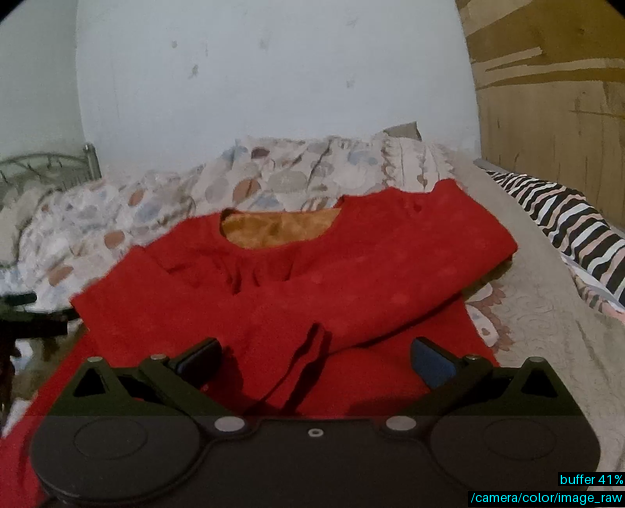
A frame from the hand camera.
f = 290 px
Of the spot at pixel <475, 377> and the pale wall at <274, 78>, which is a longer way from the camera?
The pale wall at <274, 78> is farther.
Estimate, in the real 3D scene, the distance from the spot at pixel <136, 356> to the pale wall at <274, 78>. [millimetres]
About 1406 mm apart.
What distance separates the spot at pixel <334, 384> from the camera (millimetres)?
That's 138 mm.
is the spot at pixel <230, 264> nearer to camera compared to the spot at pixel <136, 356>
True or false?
False
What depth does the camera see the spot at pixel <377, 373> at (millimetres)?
138 mm, roughly.
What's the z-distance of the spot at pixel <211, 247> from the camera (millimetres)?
329 mm from the camera.
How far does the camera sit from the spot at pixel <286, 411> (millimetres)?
Maybe 130 mm.
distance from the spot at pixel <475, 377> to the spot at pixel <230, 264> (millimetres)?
I get 263 mm.
